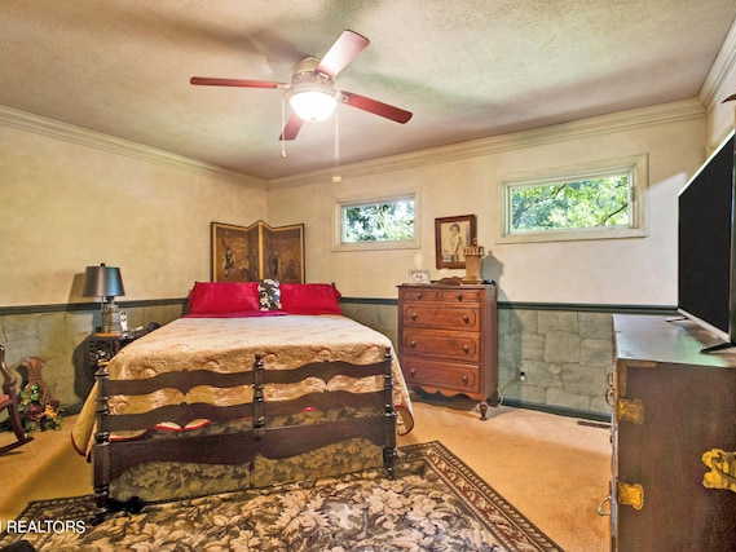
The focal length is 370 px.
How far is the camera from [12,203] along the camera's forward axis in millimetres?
3224

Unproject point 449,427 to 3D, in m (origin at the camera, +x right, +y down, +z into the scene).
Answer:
(0.69, 1.26, 3.08)

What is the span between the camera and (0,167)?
3.17 m

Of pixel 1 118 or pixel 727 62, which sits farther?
pixel 1 118

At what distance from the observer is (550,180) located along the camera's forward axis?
3425 mm

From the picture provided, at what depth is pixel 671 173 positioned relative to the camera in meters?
2.92

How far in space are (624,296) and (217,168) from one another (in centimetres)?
464

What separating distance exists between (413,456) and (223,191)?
3913 millimetres

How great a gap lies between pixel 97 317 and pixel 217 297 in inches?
42.2

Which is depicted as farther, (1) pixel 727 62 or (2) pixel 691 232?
(1) pixel 727 62

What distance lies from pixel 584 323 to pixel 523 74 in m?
2.14

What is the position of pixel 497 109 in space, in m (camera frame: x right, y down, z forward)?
(1.08, -1.39, 3.05)

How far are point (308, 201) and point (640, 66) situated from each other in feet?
12.1

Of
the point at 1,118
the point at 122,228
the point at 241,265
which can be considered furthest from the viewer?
the point at 241,265

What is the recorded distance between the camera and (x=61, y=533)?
183 centimetres

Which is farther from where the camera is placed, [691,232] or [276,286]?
[276,286]

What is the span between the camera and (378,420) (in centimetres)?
230

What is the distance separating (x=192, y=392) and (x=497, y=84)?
2892 millimetres

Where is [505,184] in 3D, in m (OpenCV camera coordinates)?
(1.37, -0.92, 3.64)

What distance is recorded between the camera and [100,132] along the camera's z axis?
366cm

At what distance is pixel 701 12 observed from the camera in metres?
1.86

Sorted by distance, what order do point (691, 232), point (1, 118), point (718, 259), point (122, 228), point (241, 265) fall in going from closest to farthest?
point (718, 259), point (691, 232), point (1, 118), point (122, 228), point (241, 265)

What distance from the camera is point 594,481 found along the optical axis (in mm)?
2172
